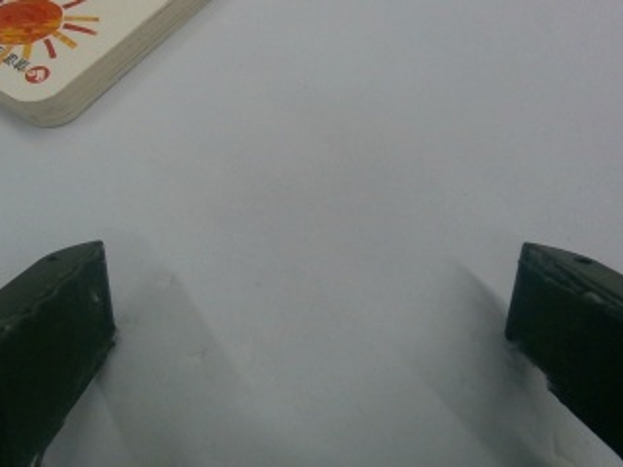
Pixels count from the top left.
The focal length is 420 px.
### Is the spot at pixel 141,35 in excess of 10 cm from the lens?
Yes.

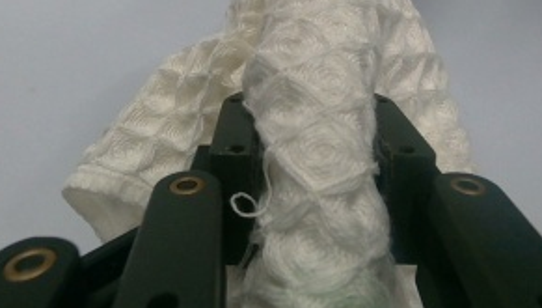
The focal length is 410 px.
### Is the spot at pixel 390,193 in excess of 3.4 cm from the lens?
Yes.

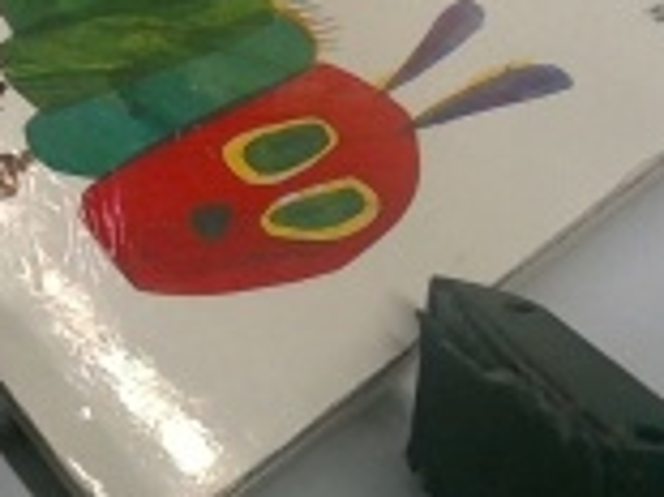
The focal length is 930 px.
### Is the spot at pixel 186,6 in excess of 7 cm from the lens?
Yes.

